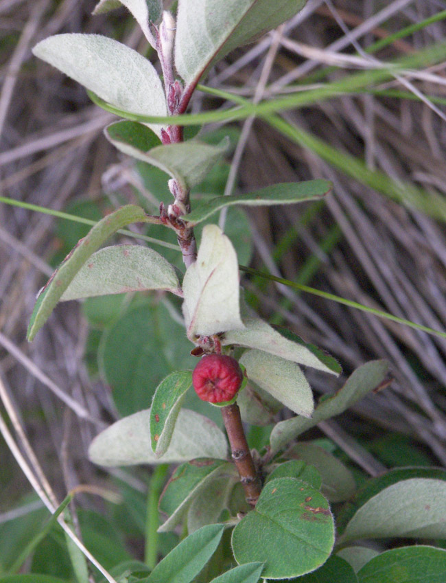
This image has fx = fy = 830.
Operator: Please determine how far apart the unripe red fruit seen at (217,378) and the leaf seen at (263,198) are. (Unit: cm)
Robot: 3cm.
